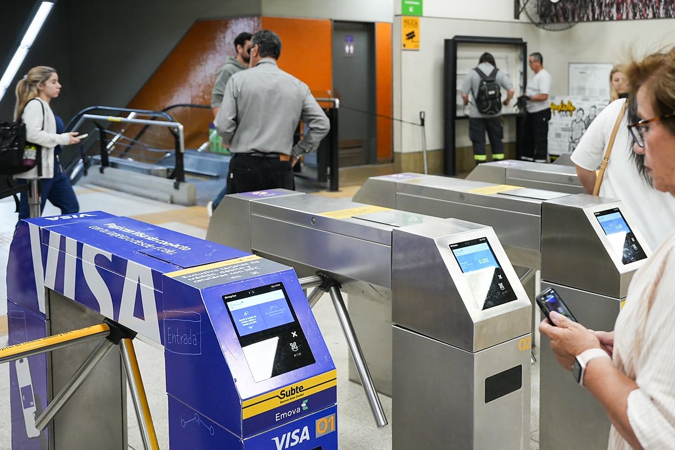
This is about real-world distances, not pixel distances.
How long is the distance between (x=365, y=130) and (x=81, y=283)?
339 inches

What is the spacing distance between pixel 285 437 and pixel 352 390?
6.30 ft

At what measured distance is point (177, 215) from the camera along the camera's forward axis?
24.6 ft

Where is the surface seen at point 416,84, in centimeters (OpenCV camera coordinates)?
(82, -145, 878)

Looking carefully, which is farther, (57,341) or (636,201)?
(636,201)

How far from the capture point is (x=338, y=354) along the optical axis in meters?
3.95

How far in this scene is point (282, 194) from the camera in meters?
2.98

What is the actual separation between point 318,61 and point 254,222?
7.29 metres

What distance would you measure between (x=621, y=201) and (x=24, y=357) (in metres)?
1.80

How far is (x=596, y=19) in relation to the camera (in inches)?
373

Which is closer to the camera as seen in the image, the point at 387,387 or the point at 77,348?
the point at 77,348

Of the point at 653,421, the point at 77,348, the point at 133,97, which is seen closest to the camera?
the point at 653,421

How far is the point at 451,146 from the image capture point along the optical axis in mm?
9083

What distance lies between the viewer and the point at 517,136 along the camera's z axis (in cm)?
986

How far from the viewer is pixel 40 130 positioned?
17.7ft

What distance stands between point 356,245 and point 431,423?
53 centimetres

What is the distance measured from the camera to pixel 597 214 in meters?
2.56

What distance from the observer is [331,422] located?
170cm

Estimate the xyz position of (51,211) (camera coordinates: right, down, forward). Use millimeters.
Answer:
(-2824, -128, 8765)

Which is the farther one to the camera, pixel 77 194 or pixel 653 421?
pixel 77 194

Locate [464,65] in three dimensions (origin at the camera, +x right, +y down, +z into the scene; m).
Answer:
(1.37, -1.71, 9.11)

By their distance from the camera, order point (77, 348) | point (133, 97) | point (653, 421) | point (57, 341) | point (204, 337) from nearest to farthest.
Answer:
1. point (653, 421)
2. point (204, 337)
3. point (57, 341)
4. point (77, 348)
5. point (133, 97)

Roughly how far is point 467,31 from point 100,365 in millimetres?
7449
